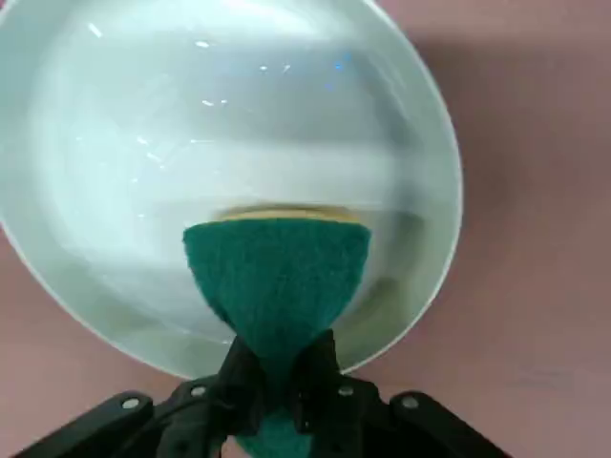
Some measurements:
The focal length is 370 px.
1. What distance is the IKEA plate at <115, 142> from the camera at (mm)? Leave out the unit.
151
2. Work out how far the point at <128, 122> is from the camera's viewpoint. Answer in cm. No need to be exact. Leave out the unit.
15
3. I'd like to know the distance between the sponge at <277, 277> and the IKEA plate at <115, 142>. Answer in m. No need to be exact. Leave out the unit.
0.09
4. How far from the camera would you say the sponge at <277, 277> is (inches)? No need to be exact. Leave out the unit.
5
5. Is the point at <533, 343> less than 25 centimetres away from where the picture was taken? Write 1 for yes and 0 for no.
1
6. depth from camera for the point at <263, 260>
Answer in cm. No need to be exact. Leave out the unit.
13
